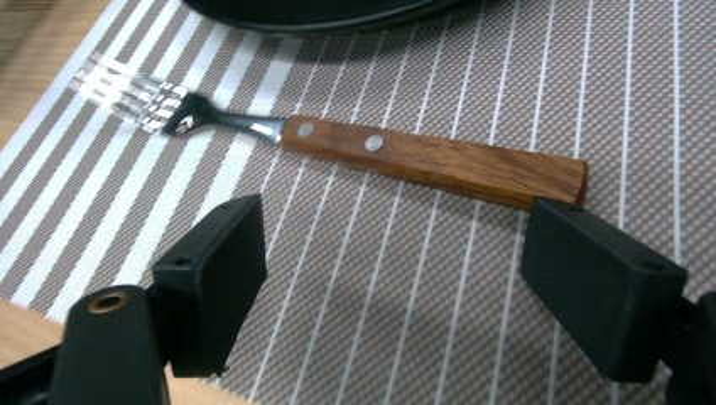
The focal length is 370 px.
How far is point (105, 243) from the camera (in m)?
0.15
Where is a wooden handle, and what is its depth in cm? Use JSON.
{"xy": [499, 174], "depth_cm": 10.4}
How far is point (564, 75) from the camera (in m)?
0.12
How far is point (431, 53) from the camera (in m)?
0.14
